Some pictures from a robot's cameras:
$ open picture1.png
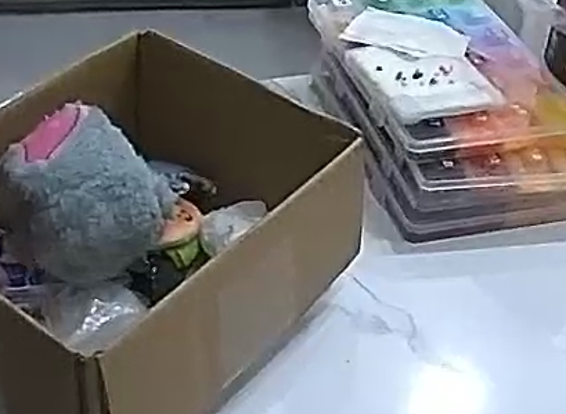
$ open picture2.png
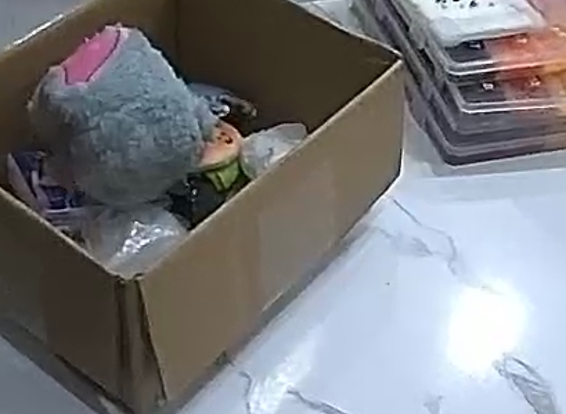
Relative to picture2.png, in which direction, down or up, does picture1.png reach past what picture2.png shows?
Up.
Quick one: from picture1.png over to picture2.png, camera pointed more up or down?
Down.
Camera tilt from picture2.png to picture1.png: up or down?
Up.
